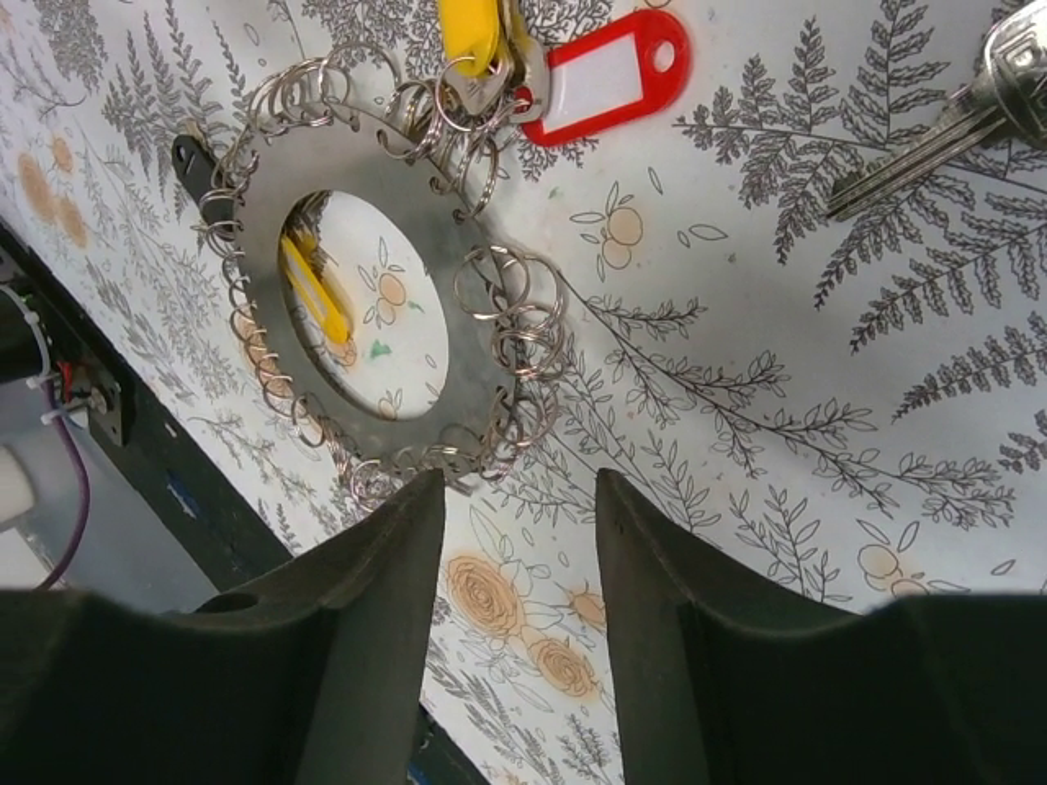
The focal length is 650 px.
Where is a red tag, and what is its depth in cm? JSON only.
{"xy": [612, 80], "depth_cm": 15.2}
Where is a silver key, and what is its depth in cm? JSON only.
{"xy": [1005, 102], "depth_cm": 11.2}
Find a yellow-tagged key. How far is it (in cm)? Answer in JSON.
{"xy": [470, 23], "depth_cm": 16.1}
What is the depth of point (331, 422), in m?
0.273
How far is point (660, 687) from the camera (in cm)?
7.5
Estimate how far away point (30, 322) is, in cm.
41.4
